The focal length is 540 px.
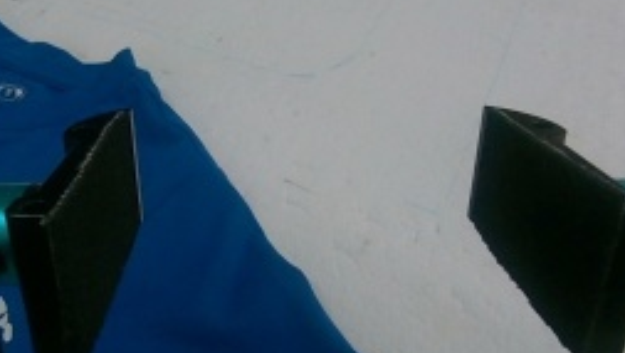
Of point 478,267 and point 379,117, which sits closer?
point 478,267

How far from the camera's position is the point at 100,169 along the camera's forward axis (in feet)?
0.28

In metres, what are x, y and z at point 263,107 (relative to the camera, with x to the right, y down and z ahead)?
(-0.025, -0.035, 0.268)

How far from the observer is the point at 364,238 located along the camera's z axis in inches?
8.65

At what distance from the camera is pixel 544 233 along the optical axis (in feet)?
0.29

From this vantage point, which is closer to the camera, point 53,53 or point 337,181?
point 337,181

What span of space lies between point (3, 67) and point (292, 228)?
0.635ft

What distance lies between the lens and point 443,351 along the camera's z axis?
0.628 ft

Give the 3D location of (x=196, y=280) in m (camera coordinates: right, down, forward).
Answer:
(-0.044, 0.039, 0.200)

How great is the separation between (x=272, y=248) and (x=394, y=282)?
0.154ft

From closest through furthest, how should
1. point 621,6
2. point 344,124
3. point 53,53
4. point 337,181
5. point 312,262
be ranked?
point 312,262
point 337,181
point 344,124
point 53,53
point 621,6

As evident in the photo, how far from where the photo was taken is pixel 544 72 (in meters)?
0.28

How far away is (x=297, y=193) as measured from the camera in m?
0.23

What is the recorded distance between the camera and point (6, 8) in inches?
12.86

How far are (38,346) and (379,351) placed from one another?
137 mm

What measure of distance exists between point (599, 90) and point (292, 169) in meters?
0.16

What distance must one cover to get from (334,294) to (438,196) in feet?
0.21

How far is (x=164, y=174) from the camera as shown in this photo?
0.23 meters

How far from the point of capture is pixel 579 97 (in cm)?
27.3

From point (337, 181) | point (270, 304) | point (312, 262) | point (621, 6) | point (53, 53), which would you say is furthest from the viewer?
point (621, 6)

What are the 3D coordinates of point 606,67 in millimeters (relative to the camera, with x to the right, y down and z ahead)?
(148, -56, 288)

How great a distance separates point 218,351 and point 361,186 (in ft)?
0.31

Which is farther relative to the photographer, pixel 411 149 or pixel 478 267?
pixel 411 149
